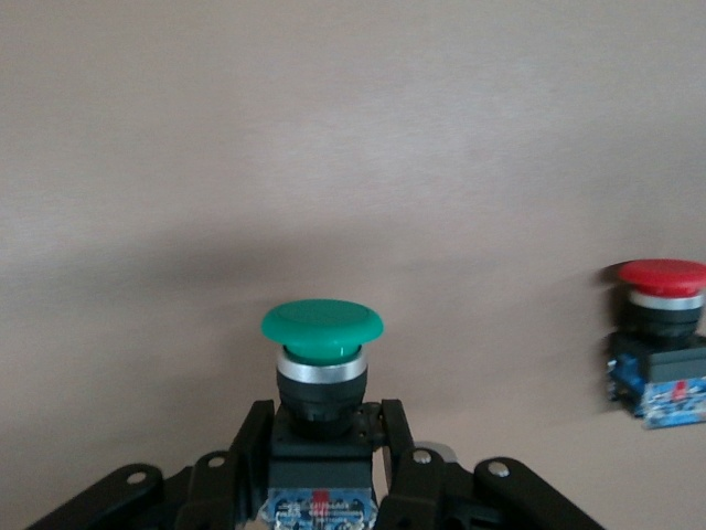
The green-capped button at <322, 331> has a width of 37 mm.
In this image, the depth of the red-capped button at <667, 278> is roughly 189 mm.
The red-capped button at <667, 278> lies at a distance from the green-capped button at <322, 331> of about 163 mm.
